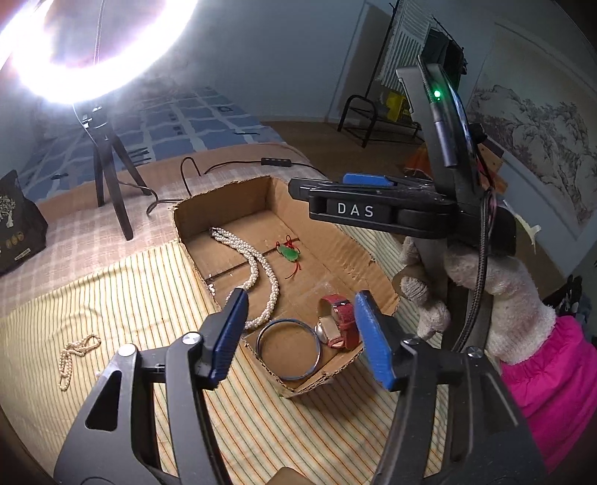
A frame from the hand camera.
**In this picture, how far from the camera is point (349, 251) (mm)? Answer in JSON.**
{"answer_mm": 293}

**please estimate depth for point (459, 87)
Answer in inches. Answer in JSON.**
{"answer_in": 78.8}

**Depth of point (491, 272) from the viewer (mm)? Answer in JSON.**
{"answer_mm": 89}

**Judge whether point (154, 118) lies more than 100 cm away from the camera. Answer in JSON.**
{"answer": false}

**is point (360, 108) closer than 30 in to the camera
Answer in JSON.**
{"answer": false}

